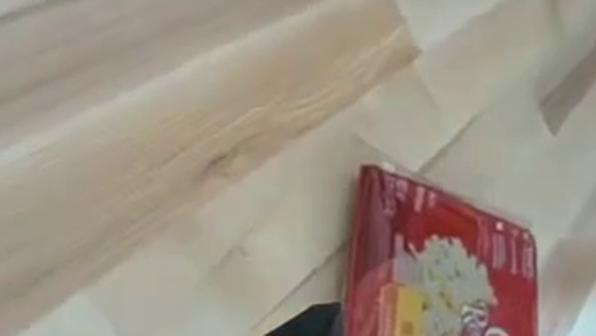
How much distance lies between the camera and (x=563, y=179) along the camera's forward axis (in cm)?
38.8

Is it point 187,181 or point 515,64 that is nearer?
point 187,181

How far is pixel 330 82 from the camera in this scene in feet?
0.922

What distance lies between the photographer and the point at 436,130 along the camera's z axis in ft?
1.048

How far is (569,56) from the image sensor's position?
0.437 m

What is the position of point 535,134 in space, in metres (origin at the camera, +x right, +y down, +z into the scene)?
(0.146, -0.021, 0.380)

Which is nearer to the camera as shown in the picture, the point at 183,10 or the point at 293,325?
the point at 293,325

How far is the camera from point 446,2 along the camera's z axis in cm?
35.2

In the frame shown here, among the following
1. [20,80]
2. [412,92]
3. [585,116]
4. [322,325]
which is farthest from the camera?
[585,116]

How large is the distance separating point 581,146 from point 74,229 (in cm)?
33.5

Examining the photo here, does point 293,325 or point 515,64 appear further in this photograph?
point 515,64

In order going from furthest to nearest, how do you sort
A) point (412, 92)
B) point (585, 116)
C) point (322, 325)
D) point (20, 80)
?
1. point (585, 116)
2. point (412, 92)
3. point (20, 80)
4. point (322, 325)

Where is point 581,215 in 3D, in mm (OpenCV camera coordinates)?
(183, 30, 392)

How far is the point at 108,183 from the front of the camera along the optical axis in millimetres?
210

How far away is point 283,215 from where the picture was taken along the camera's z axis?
248mm

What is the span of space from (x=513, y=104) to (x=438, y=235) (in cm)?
13.7

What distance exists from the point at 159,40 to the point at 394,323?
5.21 inches

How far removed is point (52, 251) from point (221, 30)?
0.337 feet

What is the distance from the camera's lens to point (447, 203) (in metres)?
0.283

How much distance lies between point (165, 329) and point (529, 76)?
282 millimetres

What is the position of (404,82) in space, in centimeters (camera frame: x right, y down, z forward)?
(5.2, -4.1, 31.2)

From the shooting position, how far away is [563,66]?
0.425 metres

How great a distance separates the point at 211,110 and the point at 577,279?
0.830 ft
